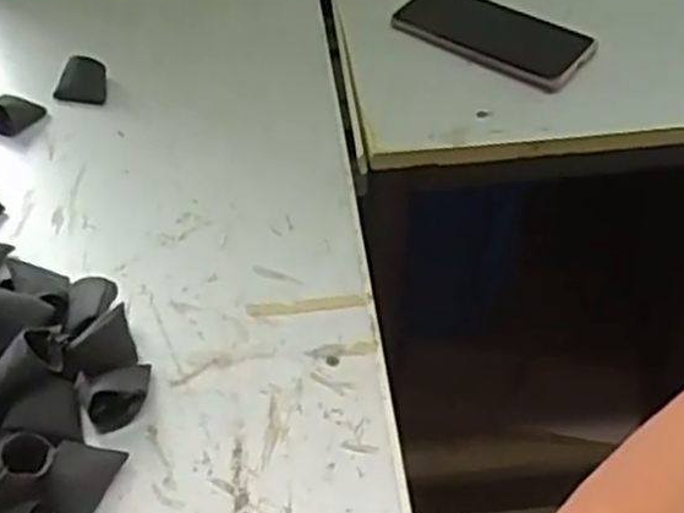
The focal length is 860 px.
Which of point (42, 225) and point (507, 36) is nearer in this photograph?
point (42, 225)

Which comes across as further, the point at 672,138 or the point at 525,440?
the point at 525,440

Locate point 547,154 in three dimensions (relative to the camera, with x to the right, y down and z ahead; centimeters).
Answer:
(15.9, -7.8, 67.0)

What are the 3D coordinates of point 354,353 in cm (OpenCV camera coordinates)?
(0.8, 6.0, 53.4)

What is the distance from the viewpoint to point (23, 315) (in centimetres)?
51.5

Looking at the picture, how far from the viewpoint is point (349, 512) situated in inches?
18.27

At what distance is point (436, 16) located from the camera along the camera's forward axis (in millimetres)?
726

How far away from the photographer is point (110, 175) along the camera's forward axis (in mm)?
635

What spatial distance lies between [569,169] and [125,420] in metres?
0.401

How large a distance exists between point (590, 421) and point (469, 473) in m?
0.171

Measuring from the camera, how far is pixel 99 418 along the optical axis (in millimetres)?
490

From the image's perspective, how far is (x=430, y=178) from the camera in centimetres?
68.4

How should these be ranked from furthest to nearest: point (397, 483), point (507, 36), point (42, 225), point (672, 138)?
point (507, 36) → point (672, 138) → point (42, 225) → point (397, 483)

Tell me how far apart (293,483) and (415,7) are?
1.435 feet

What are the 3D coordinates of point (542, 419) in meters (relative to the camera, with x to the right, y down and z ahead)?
(0.263, 0.213, 1.137)

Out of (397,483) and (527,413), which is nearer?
(397,483)

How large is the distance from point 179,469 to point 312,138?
294 millimetres

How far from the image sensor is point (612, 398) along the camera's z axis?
1129mm

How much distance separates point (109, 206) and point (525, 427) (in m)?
0.709

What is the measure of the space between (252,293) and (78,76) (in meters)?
0.259

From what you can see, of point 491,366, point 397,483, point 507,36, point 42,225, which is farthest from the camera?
point 491,366

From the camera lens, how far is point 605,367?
1101 millimetres

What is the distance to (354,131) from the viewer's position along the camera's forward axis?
65.8cm
